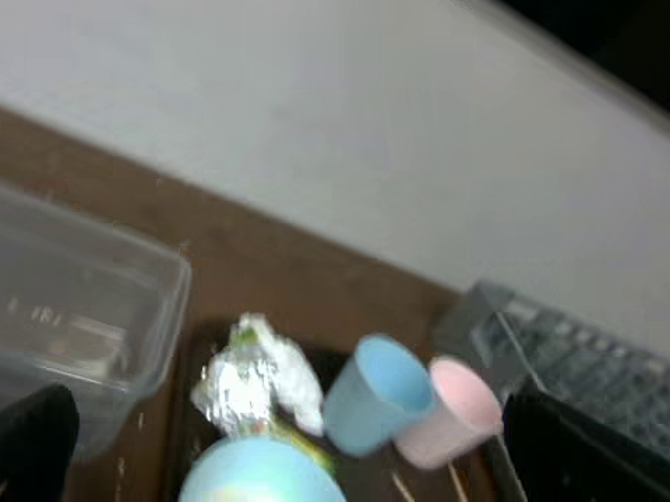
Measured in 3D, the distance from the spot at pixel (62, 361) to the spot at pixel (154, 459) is 99 millimetres.
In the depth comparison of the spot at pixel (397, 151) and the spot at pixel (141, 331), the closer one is the spot at pixel (141, 331).
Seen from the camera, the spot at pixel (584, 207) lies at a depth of 735 millimetres.
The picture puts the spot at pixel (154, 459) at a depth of 305 millimetres.
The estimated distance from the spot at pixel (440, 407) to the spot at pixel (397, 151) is 366 millimetres.
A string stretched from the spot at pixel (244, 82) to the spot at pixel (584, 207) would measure 546 millimetres.
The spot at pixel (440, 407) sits 389 millimetres from the camera.
